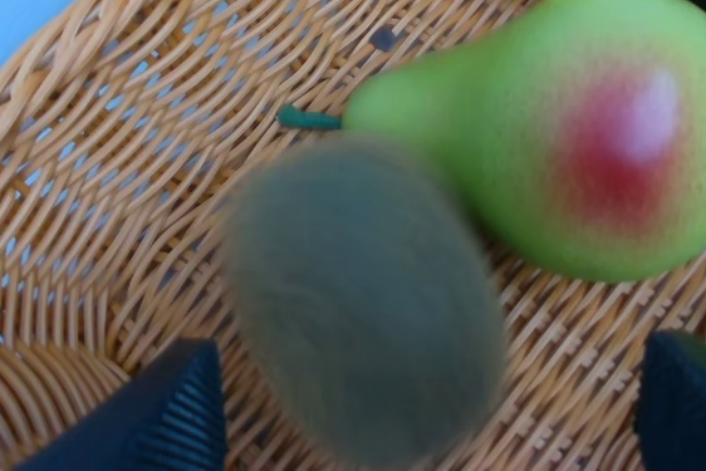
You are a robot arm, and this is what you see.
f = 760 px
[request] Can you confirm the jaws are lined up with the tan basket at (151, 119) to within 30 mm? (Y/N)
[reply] N
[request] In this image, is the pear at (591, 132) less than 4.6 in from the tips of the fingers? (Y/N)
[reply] Y
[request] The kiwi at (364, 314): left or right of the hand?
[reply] left
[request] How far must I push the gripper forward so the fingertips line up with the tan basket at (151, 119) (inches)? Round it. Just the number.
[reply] 3
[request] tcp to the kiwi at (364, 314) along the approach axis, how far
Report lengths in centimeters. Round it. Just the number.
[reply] 3
